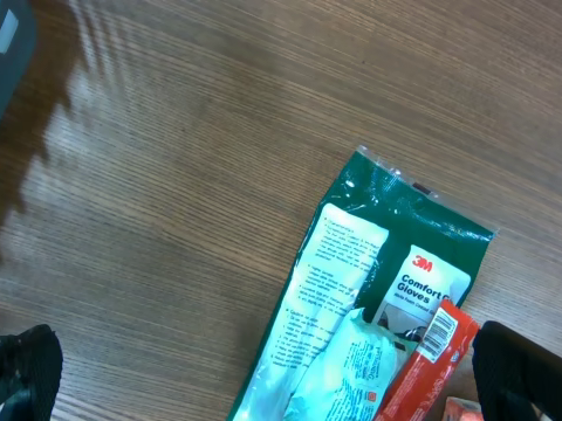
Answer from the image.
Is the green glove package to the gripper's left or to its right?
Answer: To line up with the green glove package, the gripper must shift right.
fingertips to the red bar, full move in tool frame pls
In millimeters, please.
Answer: The arm brings its fingertips to the red bar by translating the gripper 96 mm to the right, 119 mm down and 102 mm forward.
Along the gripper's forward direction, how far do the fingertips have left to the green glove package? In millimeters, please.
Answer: The along-axis distance from the fingertips to the green glove package works out to 144 mm.
